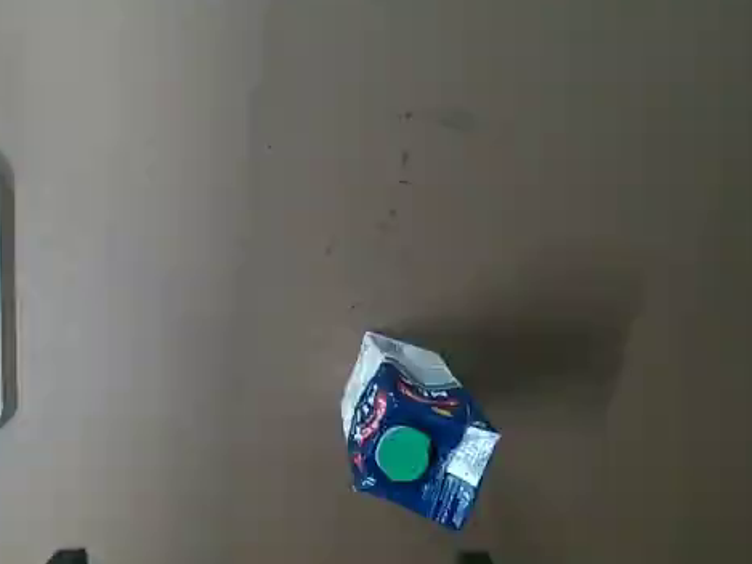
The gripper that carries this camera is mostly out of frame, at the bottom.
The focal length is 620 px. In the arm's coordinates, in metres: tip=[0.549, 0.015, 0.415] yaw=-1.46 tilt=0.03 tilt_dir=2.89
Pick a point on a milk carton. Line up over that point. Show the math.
Milk carton: at (412, 451)
Where the gripper would land: (309, 334)
Error right in the picture: about 0.067 m
Error up in the picture: about -0.048 m
Picture right, in the arm's axes = (cos(yaw), sin(yaw)) = (cos(-1.46), sin(-1.46)) = (0.111, -0.994)
Picture up, in the arm's axes = (-sin(yaw), cos(yaw)) = (0.994, 0.111)
Move = error right * picture right + error up * picture up = 0.067 * (0.111, -0.994) + (-0.048) * (0.994, 0.111) = (-0.040, -0.072) m
Target = tip + move = (0.549, 0.015) + (-0.040, -0.072) = (0.509, -0.057) m
Distance to move = sqrt((-0.040)^2 + (-0.072)^2) = 0.082 m
Lined up before the move (within 0.02 m)? 0.082 >= 0.02, so no
